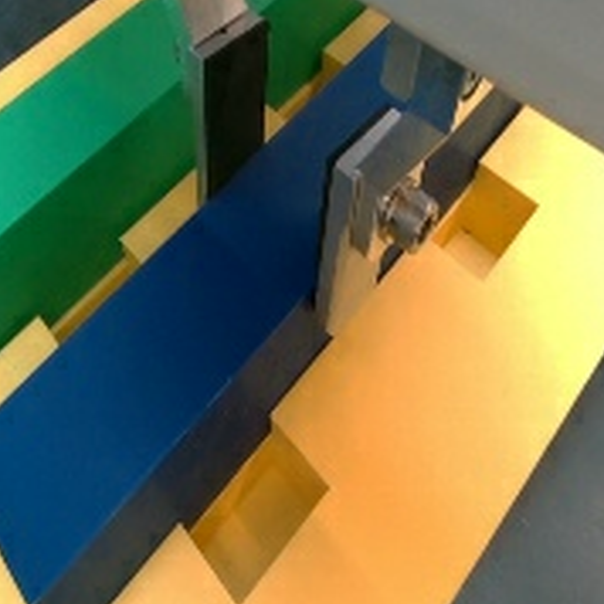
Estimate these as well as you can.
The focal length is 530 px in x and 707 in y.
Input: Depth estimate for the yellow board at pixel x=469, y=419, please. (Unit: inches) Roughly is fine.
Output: Depth: 6 inches.
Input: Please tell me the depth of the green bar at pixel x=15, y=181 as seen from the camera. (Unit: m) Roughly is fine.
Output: The depth is 0.15 metres.
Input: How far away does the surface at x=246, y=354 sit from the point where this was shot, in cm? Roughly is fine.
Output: Around 12 centimetres.
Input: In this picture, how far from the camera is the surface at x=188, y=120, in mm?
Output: Maybe 182 millimetres.
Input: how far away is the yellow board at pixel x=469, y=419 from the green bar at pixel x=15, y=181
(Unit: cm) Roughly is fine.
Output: Somewhere around 14 centimetres.
